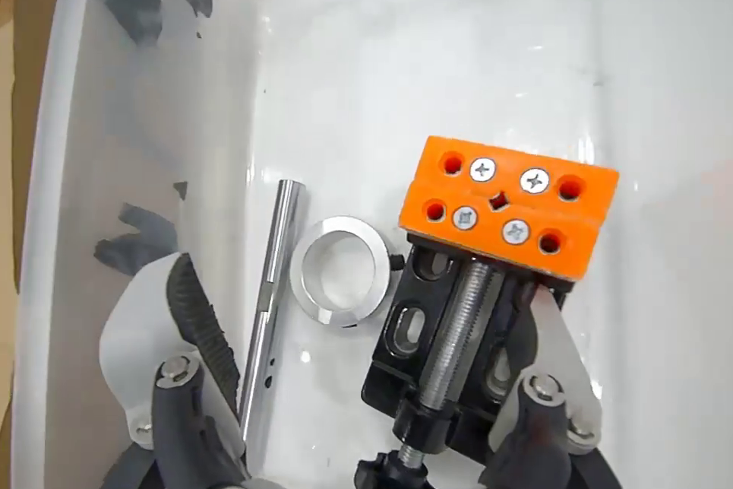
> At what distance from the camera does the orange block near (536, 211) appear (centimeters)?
Maybe 10.7 cm.
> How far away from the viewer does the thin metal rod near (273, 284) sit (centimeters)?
About 18.3 cm from the camera.
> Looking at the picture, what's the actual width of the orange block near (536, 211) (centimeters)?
That'd be about 3.3 cm.
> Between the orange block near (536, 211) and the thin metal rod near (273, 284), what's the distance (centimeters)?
Straight line: 12.4 cm.
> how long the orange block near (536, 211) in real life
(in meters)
Somewhere around 0.057 m.
